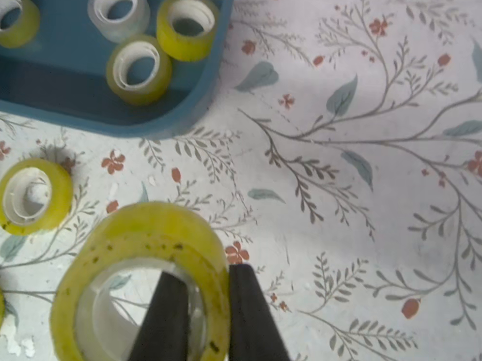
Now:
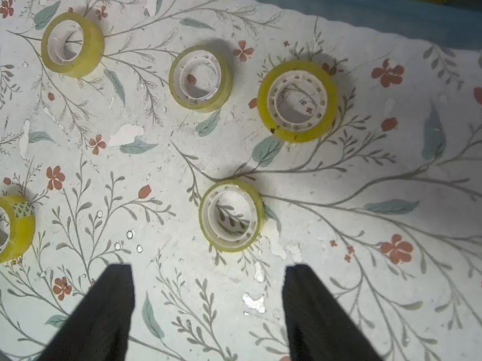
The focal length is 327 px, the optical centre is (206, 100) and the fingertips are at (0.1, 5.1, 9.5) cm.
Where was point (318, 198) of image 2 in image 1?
[52, 285]
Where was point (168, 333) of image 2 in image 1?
out of view
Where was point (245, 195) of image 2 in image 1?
out of view
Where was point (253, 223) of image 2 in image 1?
out of view
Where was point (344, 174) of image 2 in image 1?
[74, 258]
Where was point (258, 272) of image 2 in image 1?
out of view
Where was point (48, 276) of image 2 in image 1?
out of view
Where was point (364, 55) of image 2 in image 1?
[97, 148]
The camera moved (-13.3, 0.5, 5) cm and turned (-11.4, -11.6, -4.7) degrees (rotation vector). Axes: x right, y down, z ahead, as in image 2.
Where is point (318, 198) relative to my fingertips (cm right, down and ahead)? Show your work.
Same point in image 1: (52, 285)
Lens distortion: small
Without the rotation = (52, 285) rotated by (11.4, 11.6, 4.7) degrees = (126, 189)
Shift in x = 126 - 318 = -192 px
Pixels from centre = 126 - 206 = -80 px
Depth = (focal length × move right - pixels from centre × move ahead) / shift = (327 × (-13.3) - (-80) × 5) / (-192) = (-4349.1 - (-400)) / (-192) = -3949.1 / (-192) = 20.6 cm
Right of the camera ≈ 7.1 cm
Down from the camera ≈ 5.8 cm
Offset = (right, down, depth) - fingertips = (7.1, 5.8, 20.6) - (0.1, 5.1, 9.5) = (7.0, 0.7, 11.1) cm
Between the fingers? no
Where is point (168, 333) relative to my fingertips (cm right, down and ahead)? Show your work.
Same point in image 1: out of view, so can't triangulate
Depth ≈ 22.0 cm
Right of the camera ≈ -2.5 cm
Down from the camera ≈ 14.7 cm
Offset = (right, down, depth) - fingertips = (-2.5, 14.7, 22.0) - (0.1, 5.1, 9.5) = (-2.6, 9.6, 12.5) cm
Between the fingers? no
